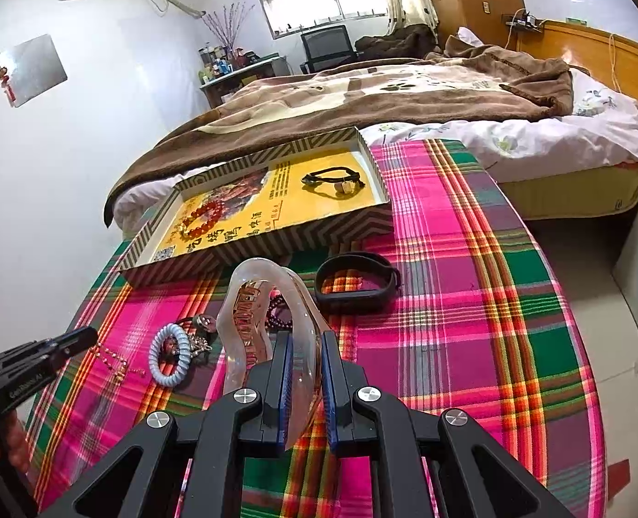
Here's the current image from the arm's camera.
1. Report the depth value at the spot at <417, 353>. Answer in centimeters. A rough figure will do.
Roughly 17 centimetres.
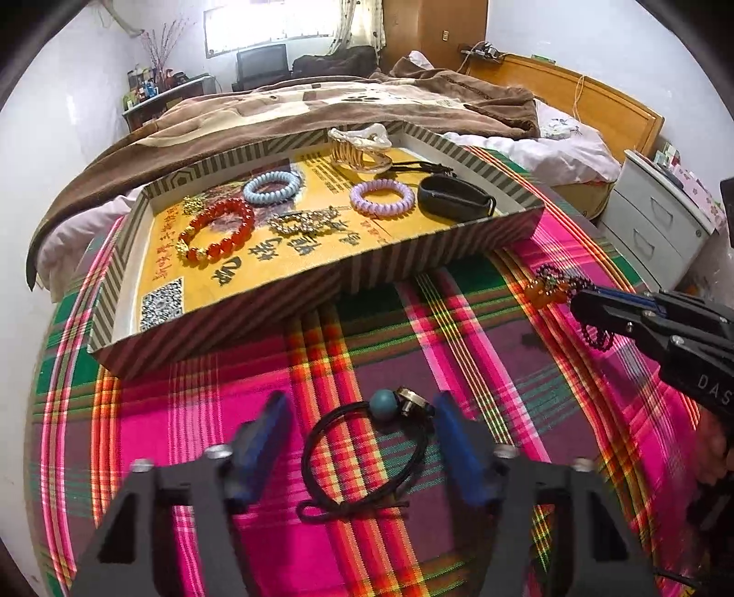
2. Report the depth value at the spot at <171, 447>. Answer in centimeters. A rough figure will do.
Roughly 11 centimetres.
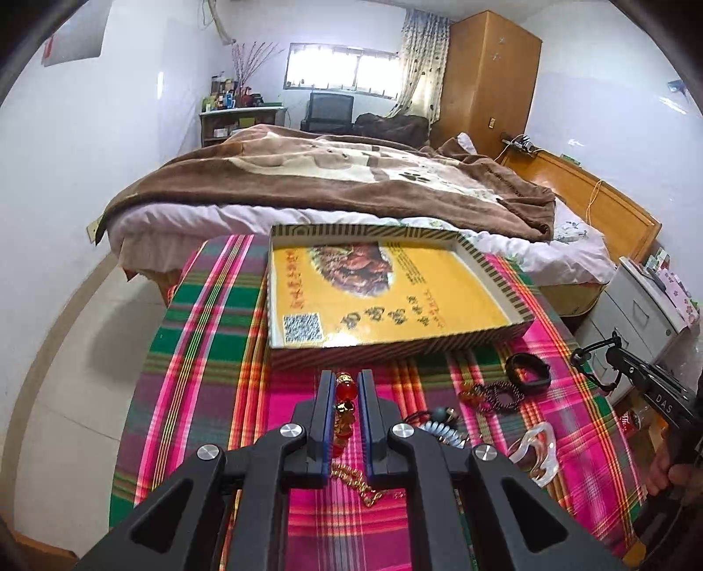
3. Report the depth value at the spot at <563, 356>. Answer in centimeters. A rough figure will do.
Roughly 30 centimetres.
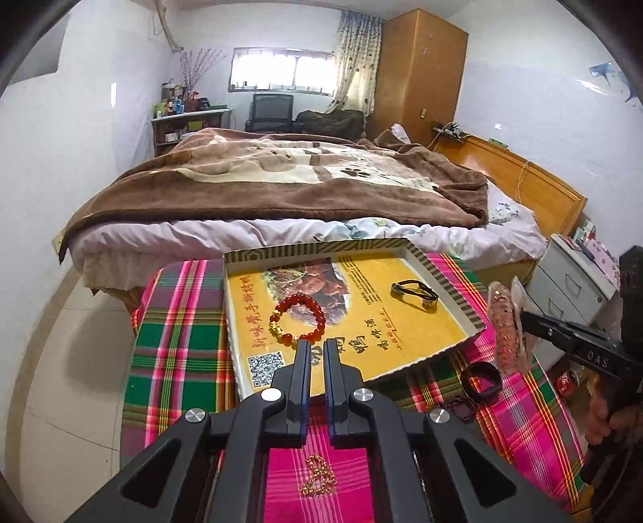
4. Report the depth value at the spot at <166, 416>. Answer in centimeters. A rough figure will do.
Roughly 18 centimetres.
